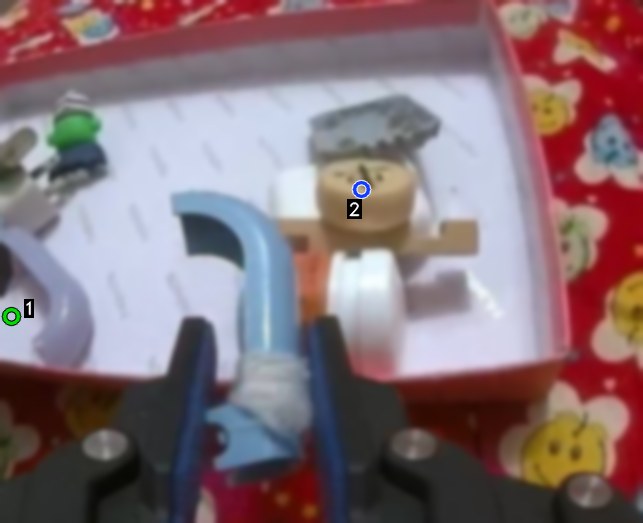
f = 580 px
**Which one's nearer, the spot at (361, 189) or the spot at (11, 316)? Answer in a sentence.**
Of the spot at (361, 189) and the spot at (11, 316), the one in front from the camera's view is the spot at (361, 189).

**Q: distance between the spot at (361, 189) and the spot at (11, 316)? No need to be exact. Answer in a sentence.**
The estimated distance from the spot at (11, 316) to the spot at (361, 189) is 15 centimetres.

